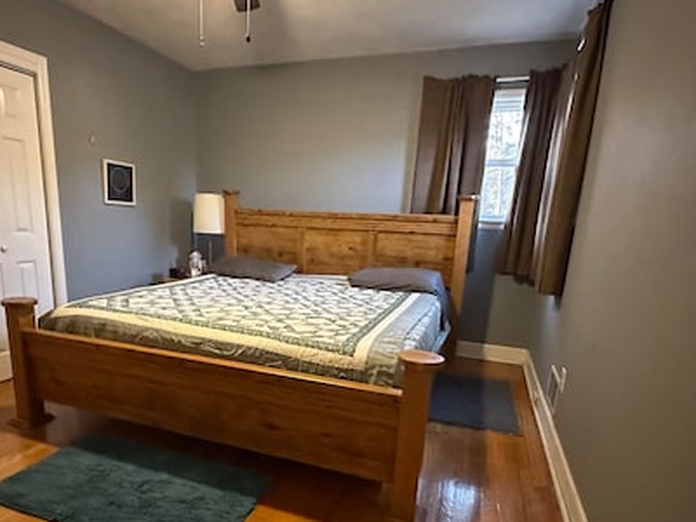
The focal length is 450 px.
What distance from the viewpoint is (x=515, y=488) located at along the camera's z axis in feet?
6.51

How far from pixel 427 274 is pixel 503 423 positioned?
46.7 inches

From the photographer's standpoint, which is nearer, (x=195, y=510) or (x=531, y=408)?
(x=195, y=510)

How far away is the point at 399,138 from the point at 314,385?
2802 mm

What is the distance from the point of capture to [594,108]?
2.51 m

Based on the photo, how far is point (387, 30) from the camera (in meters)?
3.51

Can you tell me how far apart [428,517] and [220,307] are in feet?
4.60

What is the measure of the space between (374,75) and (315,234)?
1378 mm

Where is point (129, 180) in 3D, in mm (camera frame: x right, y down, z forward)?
(-1845, -655, 3778)

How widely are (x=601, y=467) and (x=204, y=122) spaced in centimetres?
429

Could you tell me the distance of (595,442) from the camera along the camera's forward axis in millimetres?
1648

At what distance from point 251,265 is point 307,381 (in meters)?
2.04

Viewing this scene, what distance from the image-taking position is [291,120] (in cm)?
427

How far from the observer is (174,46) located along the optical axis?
12.8 ft

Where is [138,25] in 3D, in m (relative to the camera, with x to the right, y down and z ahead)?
(-1.56, -1.70, 3.49)

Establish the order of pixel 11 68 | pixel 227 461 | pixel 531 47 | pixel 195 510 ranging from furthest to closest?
1. pixel 531 47
2. pixel 11 68
3. pixel 227 461
4. pixel 195 510

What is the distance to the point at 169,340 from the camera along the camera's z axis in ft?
6.34

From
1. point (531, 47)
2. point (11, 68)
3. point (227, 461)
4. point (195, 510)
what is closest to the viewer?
point (195, 510)

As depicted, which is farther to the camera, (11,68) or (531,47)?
(531,47)

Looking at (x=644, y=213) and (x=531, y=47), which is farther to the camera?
(x=531, y=47)

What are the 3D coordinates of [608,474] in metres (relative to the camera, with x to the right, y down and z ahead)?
(0.84, 0.70, 1.47)

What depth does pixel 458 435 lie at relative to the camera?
96.7 inches

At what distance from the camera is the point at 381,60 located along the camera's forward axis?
4.01 m
